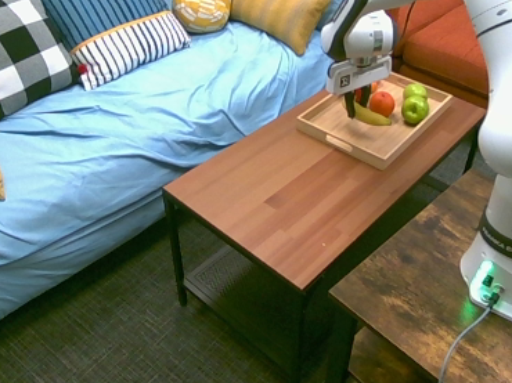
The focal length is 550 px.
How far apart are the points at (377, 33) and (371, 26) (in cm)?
2.0
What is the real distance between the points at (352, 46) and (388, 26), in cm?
9.8
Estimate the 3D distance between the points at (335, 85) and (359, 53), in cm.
15.1
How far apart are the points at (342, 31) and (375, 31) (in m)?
0.10
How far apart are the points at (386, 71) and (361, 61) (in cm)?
12.4
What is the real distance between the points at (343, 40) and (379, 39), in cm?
9.3
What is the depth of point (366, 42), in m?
1.25
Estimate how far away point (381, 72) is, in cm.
146.6
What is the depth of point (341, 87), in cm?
141.0
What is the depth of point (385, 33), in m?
1.26
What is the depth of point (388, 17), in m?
1.28
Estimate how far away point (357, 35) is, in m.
1.25
